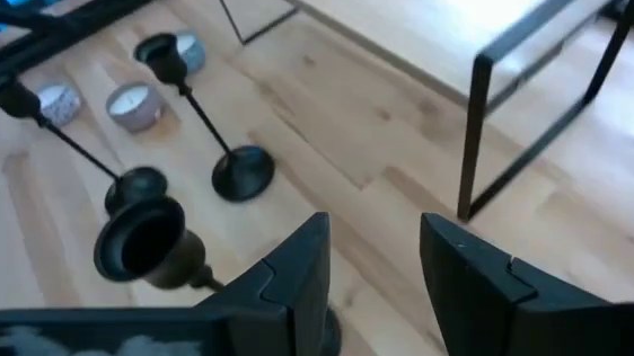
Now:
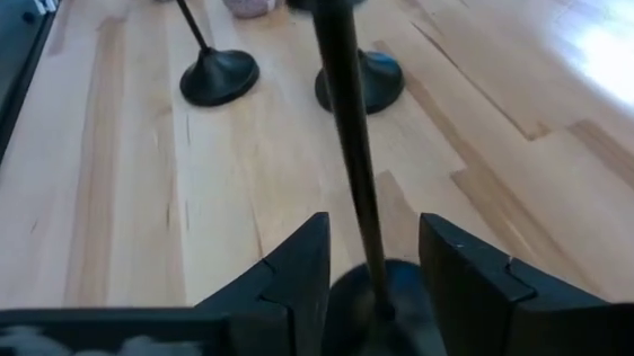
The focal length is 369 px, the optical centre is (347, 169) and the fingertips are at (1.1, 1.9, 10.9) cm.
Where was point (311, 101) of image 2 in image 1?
[213, 197]
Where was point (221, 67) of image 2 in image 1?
[137, 188]
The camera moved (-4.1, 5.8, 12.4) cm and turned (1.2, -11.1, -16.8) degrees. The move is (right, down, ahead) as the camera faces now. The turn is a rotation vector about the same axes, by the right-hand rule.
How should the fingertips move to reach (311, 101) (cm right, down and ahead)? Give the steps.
Same point in image 1: (213, 197)
Lens distortion: small
Corrected for the turn = (213, 197) rotated by (-1.2, 11.1, 16.8) degrees = (285, 175)
Disparity in y = 175 - 101 = 74 px
Pixels from centre = 175 - 169 = 6 px
Depth = (focal length * move down - pixels from centre * move ahead) / disparity = (369 * 5.8 - 6 * 12.4) / 74 = (2140.2 - 74.4) / 74 = 2065.8 / 74 = 27.9 cm
Right of the camera = (x - centre x) * depth / focal length = (311 - 347) * 27.9 / 369 = -2.7 cm
Down from the camera = (y - centre y) * depth / focal length = (101 - 169) * 27.9 / 369 = -5.1 cm
Offset = (right, down, depth) - fingertips = (-2.7, -5.1, 27.9) - (1.1, 1.9, 10.9) = (-3.8, -7.0, 17.0) cm
Between the fingers? no
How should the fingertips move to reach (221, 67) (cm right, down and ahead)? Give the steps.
Same point in image 1: (137, 188)
Lens distortion: small
Corrected for the turn = (137, 188) rotated by (-1.2, 11.1, 16.8) degrees = (224, 147)
Disparity in y = 147 - 67 = 80 px
Pixels from centre = 147 - 169 = -22 px
Depth = (focal length * move down - pixels from centre * move ahead) / disparity = (369 * 5.8 - (-22) * 12.4) / 80 = (2140.2 - (-272.8)) / 80 = 2413 / 80 = 30.2 cm
Right of the camera: about -10.3 cm
Down from the camera: about -8.5 cm
Offset = (right, down, depth) - fingertips = (-10.3, -8.5, 30.2) - (1.1, 1.9, 10.9) = (-11.4, -10.4, 19.3) cm
Between the fingers? no
